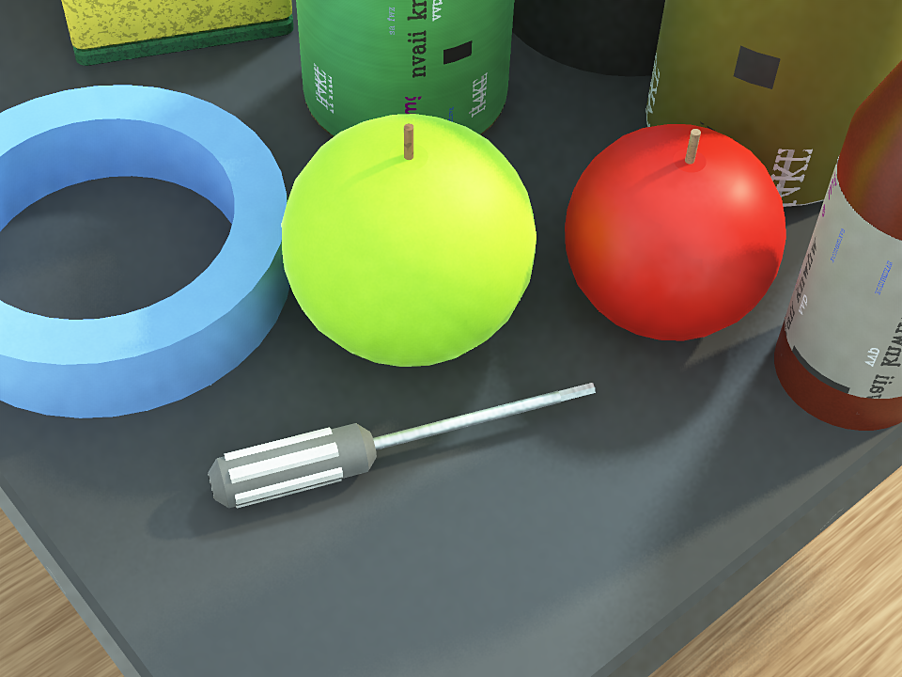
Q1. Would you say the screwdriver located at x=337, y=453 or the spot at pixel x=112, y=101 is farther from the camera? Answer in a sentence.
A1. The more distant is the spot at pixel x=112, y=101.

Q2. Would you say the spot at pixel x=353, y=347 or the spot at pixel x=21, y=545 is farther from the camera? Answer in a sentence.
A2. The more distant is the spot at pixel x=21, y=545.

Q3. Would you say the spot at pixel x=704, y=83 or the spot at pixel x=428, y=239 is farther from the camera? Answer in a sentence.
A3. The more distant is the spot at pixel x=704, y=83.

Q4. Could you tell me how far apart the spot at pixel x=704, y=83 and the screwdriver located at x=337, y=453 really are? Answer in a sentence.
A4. It's about 15.0 centimetres.

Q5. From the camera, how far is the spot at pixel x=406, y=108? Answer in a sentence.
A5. The camera is 42.0 centimetres from the spot at pixel x=406, y=108.

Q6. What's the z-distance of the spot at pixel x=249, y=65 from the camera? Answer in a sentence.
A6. It's about 46.6 centimetres away.

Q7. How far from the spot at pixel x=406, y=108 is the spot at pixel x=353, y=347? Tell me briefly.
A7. Just about 8.9 centimetres.

